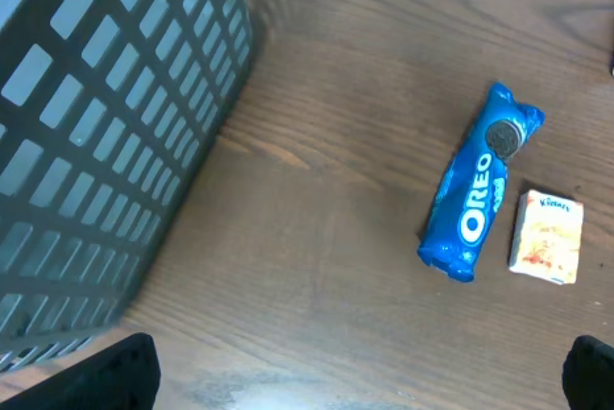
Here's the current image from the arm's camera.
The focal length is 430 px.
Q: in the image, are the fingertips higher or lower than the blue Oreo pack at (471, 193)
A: In the image, the fingertips appear lower than the blue Oreo pack at (471, 193).
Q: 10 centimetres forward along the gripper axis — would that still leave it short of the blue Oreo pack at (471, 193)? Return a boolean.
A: True
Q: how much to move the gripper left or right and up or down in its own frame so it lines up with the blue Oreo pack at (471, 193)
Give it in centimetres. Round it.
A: It's 10 centimetres right and 9 centimetres down in the gripper's frame.
